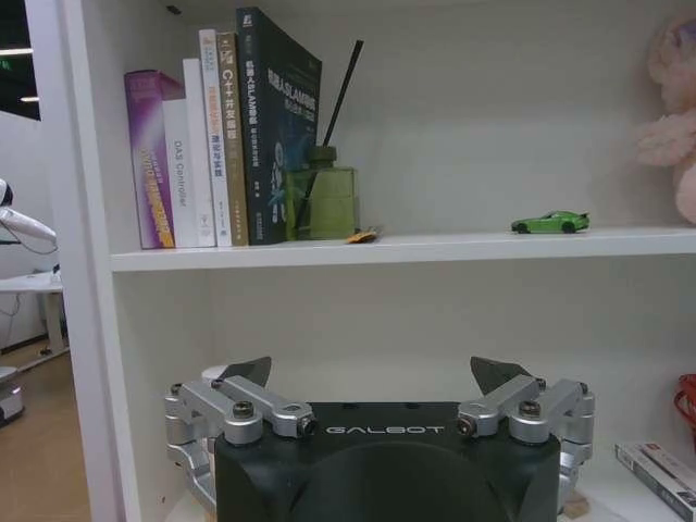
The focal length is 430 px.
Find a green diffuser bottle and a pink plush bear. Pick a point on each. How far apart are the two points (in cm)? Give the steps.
Green diffuser bottle: at (320, 193), depth ≈ 53.3 cm
Pink plush bear: at (666, 140), depth ≈ 50.8 cm
Gap in the image plane ≈ 42.1 cm
Depth gap = 53.3 - 50.8 = 2.5 cm
Straight-line distance = sqrt(gap in the image plane^2 + depth gap^2) = sqrt(42.1^2 + 2.5^2) = 42.2 cm
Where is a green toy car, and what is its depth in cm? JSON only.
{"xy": [557, 222], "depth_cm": 46.8}
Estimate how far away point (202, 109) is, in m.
0.472
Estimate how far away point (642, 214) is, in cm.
62.0
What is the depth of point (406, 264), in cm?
65.8
